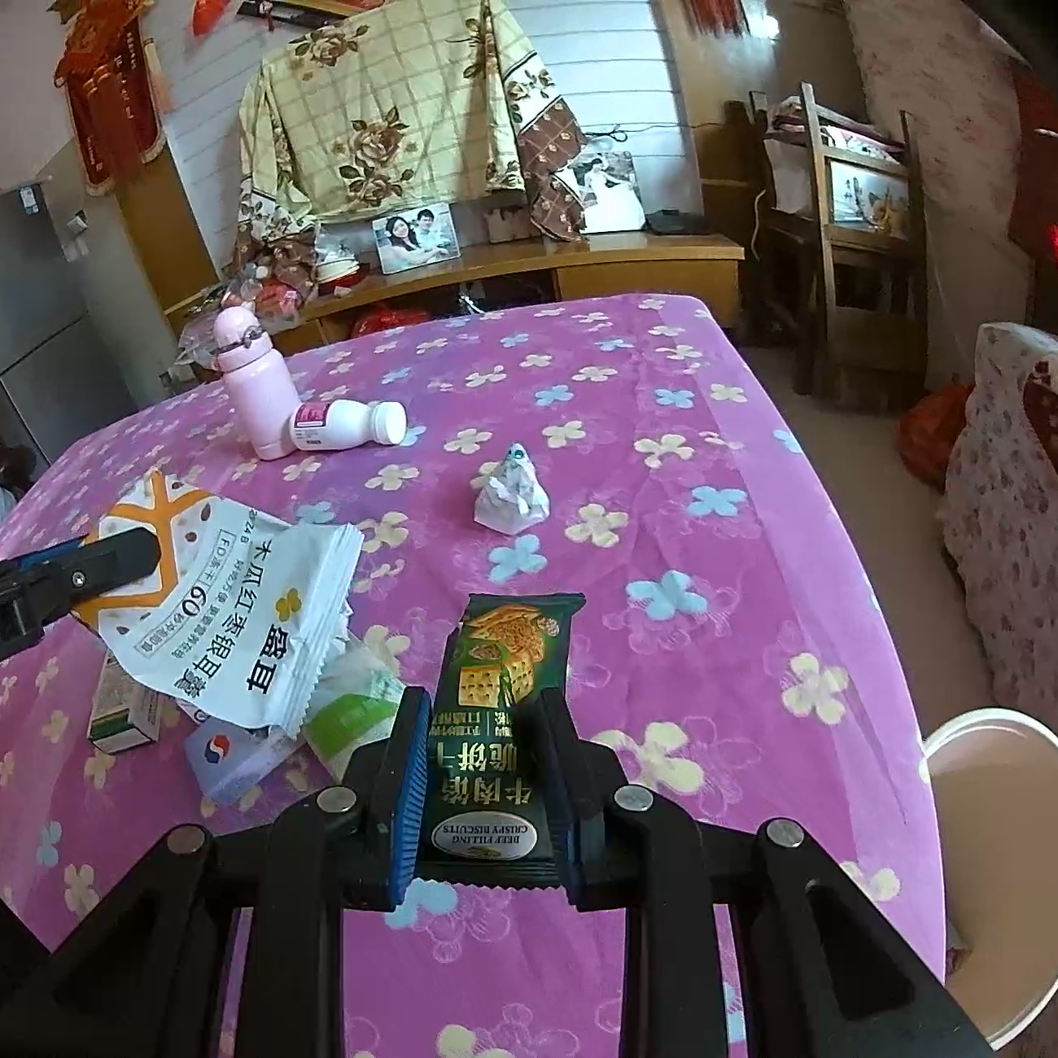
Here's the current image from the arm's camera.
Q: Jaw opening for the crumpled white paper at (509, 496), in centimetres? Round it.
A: Around 5 centimetres across.
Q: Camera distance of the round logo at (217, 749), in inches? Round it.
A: 9 inches or so.
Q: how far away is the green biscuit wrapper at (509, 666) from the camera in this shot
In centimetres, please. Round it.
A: I'd estimate 12 centimetres.
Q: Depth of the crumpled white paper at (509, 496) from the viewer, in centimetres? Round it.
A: Depth: 32 centimetres.
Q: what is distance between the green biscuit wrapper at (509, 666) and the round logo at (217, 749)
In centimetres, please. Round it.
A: Around 20 centimetres.
